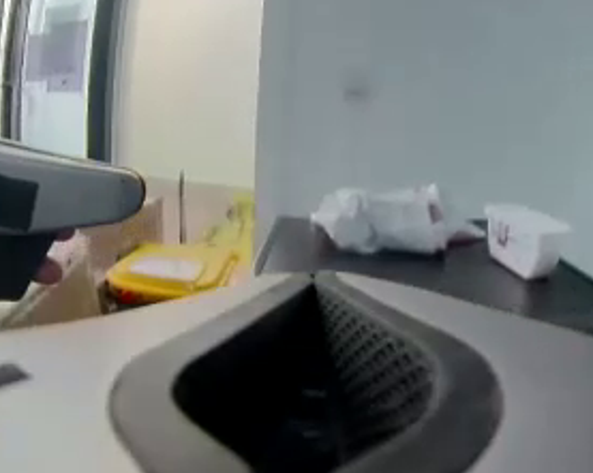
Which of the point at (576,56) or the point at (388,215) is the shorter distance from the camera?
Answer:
The point at (388,215).
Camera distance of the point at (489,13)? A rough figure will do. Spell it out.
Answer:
Ninety-two centimetres.
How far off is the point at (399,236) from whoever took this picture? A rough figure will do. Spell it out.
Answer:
Sixty-two centimetres.
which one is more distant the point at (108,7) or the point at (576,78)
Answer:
The point at (108,7).
